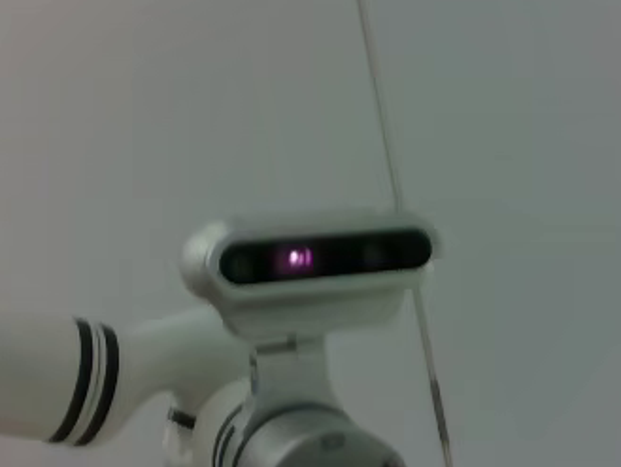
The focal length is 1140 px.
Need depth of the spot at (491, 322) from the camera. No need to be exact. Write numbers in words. Seven hundred sixty-three millimetres.
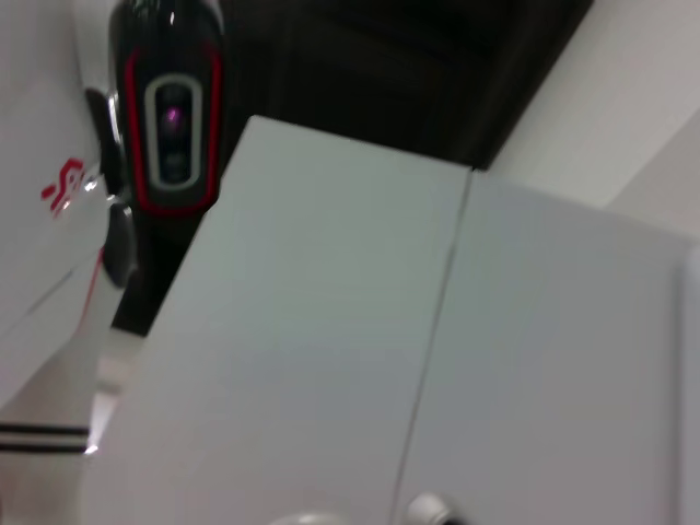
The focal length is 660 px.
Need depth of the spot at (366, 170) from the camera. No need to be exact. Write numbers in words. One thousand sixty millimetres.
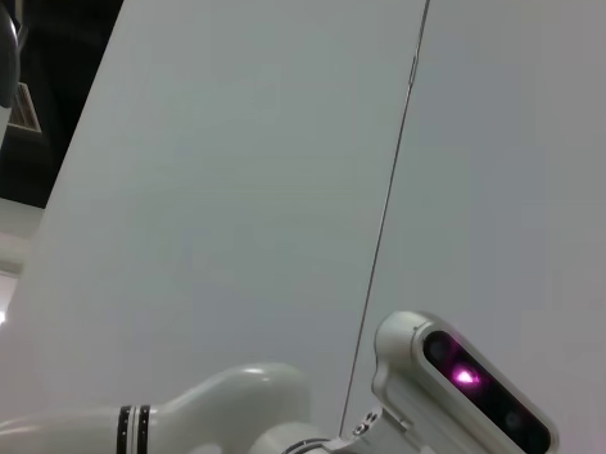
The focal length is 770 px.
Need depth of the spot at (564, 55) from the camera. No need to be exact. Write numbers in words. Nine hundred ninety-five millimetres.
